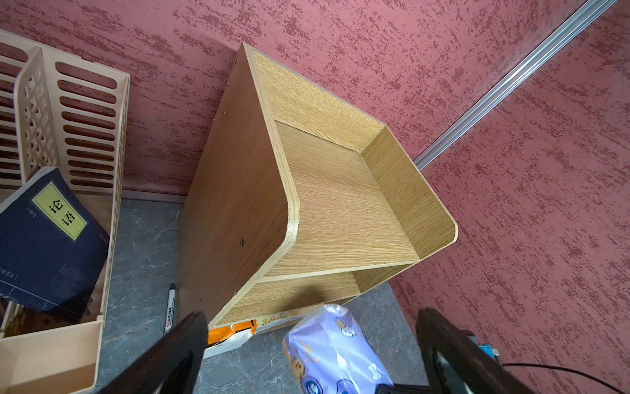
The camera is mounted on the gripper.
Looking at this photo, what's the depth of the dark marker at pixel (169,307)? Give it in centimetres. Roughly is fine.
Approximately 41 centimetres.
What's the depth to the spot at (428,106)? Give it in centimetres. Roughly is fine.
Maybe 63 centimetres.
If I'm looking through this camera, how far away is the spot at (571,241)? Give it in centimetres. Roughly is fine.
54 centimetres from the camera.
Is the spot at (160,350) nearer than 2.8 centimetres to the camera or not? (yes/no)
No
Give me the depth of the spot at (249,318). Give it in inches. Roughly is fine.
I'd say 12 inches.
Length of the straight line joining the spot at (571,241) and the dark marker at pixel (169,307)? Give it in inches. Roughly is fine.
Roughly 36 inches.
